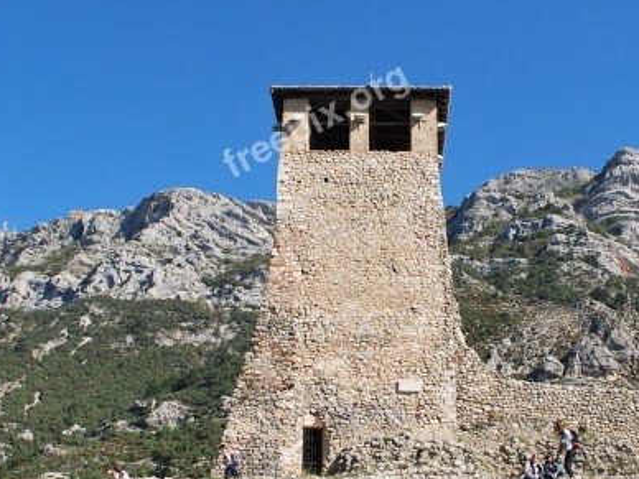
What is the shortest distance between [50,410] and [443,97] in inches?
1775

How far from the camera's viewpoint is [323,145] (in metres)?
26.0

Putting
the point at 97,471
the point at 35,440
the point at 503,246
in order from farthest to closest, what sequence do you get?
1. the point at 503,246
2. the point at 35,440
3. the point at 97,471

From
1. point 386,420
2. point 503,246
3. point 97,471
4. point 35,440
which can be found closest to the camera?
point 386,420

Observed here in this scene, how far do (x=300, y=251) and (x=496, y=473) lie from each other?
22.1 feet

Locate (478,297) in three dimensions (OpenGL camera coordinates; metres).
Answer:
(9.90, -3.57, -60.64)

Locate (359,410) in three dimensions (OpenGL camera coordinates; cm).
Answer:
(90, -374, -2167)

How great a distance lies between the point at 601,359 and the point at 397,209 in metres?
30.0

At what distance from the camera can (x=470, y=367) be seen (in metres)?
23.0

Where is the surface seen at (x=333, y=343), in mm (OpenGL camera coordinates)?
(329, -2340, -22296)

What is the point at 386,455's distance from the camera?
766 inches

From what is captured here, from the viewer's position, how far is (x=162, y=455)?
1806 inches

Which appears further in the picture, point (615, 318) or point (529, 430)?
point (615, 318)

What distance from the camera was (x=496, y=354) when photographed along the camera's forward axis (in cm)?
5067

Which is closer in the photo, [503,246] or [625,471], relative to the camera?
[625,471]

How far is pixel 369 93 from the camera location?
25.3m

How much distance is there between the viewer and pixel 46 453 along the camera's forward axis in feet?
180

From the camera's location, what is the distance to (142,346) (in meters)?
75.2

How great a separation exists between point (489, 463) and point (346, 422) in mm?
3338

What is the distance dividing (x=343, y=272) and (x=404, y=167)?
3.33 m

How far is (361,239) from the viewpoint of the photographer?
23.5m

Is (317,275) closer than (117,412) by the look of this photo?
Yes

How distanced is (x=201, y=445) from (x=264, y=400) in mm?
26902
